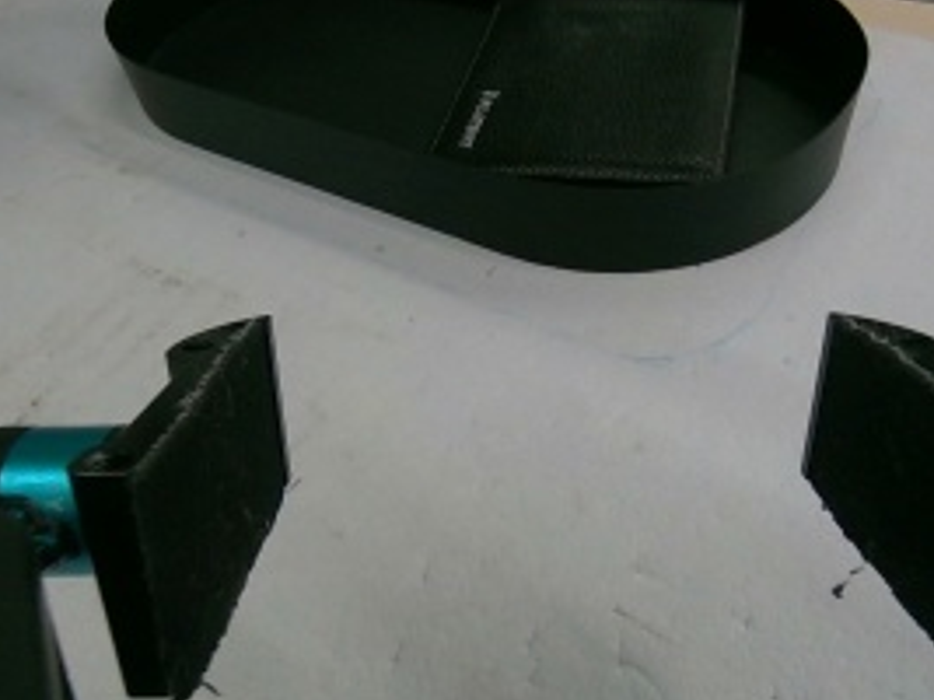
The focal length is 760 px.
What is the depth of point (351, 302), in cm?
22.6
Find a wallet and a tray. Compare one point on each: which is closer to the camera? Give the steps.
Wallet: at (610, 82), depth: about 25.7 cm
Tray: at (585, 225), depth: about 21.3 cm
Depths: 21.3 < 25.7
Closer: tray
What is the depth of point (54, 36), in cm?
36.3
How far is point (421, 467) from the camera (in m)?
0.187
